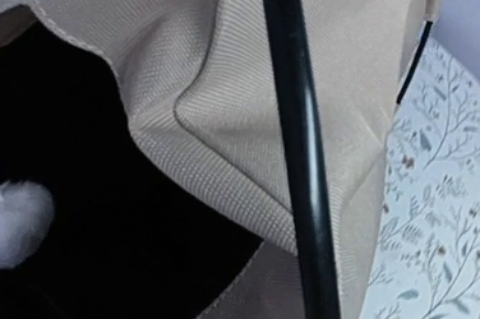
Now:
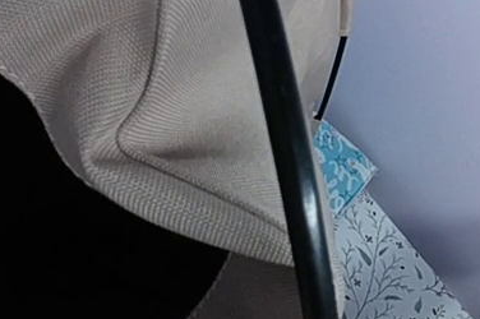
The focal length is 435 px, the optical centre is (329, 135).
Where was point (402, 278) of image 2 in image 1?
[477, 112]
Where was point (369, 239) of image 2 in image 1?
[441, 78]
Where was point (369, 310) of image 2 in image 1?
[451, 140]
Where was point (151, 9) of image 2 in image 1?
moved
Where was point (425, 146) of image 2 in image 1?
out of view
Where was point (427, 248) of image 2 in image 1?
out of view
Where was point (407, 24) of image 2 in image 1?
out of view
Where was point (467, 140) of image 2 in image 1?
out of view
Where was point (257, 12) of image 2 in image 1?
on the gripper
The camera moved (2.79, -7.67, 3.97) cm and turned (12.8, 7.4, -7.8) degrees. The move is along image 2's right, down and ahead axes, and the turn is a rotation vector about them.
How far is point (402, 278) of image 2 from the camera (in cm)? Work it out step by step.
Same point in image 1: (477, 112)
Lens distortion: too large to triangulate
Estimated depth ≈ 61.8 cm
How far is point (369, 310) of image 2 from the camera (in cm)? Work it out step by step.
Same point in image 1: (451, 140)
Lens distortion: too large to triangulate
Estimated depth ≈ 53.9 cm
